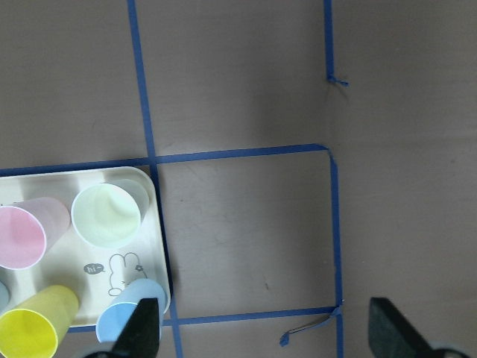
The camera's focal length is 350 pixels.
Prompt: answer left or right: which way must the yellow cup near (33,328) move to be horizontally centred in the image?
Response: right

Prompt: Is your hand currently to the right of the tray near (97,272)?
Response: yep

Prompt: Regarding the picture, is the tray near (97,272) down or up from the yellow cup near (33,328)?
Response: up

